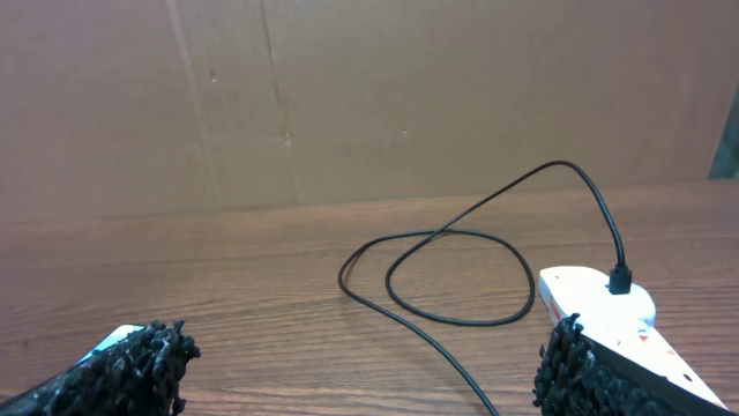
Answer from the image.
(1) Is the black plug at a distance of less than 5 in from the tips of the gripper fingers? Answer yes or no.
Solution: No
